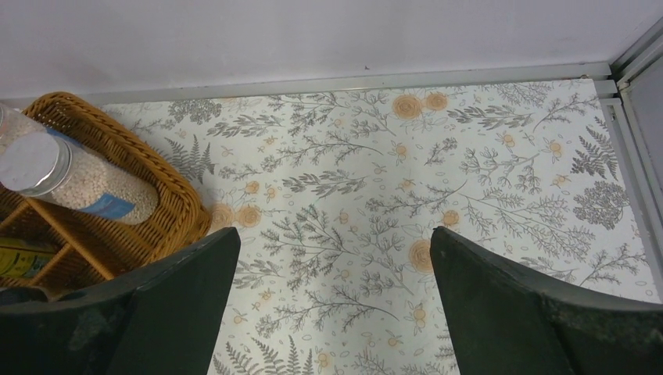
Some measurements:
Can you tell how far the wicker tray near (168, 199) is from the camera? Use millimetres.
Around 436 mm

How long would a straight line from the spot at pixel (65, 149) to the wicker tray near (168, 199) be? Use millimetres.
Around 145 mm

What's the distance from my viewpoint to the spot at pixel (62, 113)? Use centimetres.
Around 45.6 cm

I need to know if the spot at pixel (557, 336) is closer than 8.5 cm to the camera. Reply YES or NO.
YES

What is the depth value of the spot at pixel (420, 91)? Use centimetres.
Around 46.9 cm

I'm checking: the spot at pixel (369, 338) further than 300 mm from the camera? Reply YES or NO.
YES

